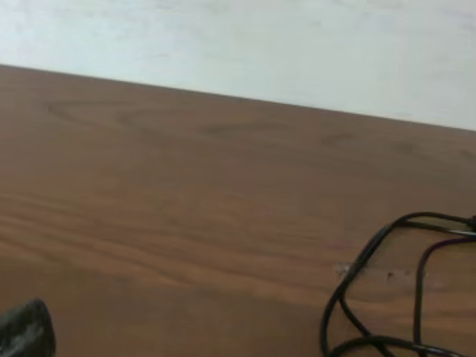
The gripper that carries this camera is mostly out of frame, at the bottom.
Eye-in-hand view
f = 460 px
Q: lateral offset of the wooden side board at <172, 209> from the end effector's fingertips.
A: left: 86 mm
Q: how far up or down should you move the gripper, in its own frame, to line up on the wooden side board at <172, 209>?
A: down: 120 mm
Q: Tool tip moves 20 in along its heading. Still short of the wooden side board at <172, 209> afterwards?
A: no
